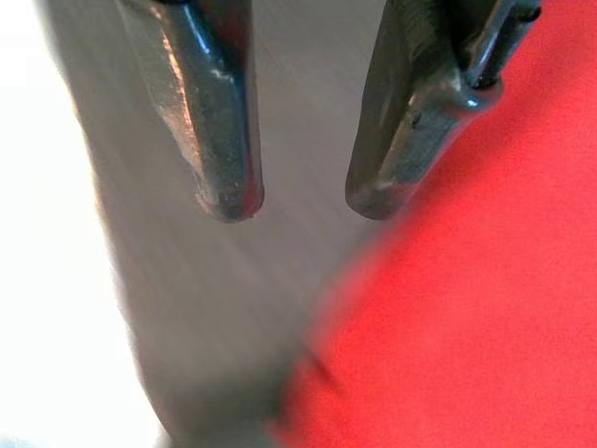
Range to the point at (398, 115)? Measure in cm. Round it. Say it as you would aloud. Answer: six centimetres
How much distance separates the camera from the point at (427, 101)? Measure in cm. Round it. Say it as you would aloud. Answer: six centimetres
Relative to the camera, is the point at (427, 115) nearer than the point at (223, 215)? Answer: yes
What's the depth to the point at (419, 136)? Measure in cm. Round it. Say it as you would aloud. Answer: six centimetres
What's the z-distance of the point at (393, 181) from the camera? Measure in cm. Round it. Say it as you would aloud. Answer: eight centimetres
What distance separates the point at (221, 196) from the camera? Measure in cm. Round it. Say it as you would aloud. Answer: eight centimetres
